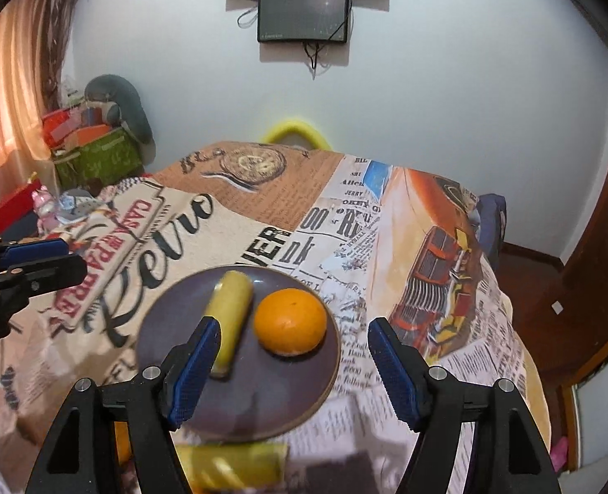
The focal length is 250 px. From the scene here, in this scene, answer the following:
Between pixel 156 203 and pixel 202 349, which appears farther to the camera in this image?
pixel 156 203

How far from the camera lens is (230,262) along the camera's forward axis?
318 millimetres

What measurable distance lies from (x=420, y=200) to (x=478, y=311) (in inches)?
8.52

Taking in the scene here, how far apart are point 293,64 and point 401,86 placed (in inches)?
19.69

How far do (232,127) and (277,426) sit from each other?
1329 mm

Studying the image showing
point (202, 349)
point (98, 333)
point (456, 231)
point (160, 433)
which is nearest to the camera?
point (160, 433)

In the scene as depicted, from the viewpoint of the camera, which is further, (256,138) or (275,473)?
(256,138)

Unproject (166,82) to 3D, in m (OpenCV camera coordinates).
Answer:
(-0.736, -0.919, 1.040)

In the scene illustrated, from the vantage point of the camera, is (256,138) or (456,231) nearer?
(456,231)

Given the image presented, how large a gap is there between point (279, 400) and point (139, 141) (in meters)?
1.613

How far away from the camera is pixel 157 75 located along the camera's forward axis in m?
1.012

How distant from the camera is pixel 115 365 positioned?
0.182 metres

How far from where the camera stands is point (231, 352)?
0.651 ft

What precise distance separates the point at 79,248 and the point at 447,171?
4.718 feet

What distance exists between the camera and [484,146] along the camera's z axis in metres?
0.996

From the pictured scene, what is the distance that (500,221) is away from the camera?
100.1 centimetres

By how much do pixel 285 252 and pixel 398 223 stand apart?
178 mm

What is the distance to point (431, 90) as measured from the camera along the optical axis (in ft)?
2.987

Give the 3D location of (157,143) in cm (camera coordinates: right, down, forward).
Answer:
(-87.7, -64.4, 127.8)

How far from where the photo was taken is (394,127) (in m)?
1.071

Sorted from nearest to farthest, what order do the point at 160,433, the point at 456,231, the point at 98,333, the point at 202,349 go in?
1. the point at 160,433
2. the point at 202,349
3. the point at 98,333
4. the point at 456,231

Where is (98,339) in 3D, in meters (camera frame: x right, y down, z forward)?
(-0.225, 0.100, 0.200)

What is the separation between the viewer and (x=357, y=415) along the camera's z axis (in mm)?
178
